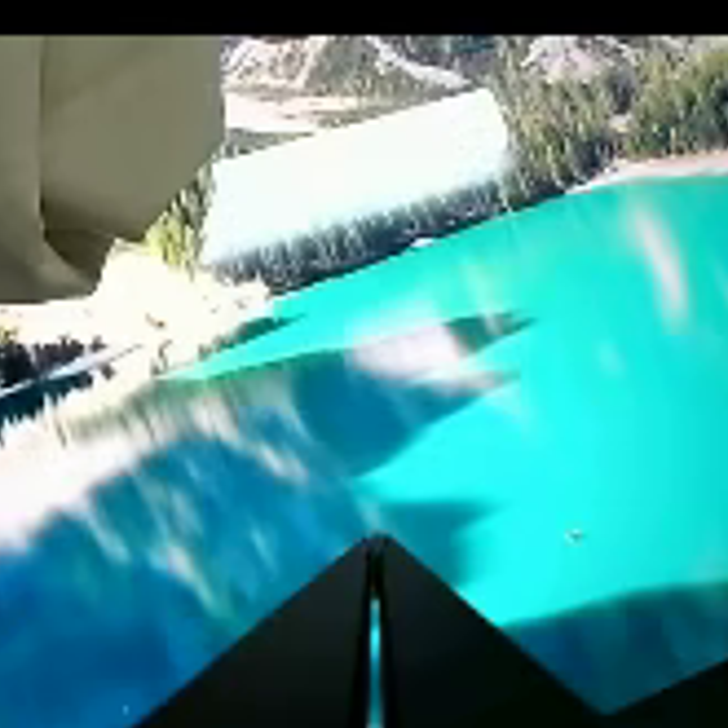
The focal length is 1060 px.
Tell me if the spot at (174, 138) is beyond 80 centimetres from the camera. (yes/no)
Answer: no
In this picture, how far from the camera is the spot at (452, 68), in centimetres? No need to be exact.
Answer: 63 centimetres
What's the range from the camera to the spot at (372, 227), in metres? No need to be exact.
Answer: 0.59 metres
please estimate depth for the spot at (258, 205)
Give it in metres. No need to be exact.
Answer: 0.58 metres
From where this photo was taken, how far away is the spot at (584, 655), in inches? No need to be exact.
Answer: 22 inches
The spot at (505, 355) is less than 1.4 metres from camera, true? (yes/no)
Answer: yes
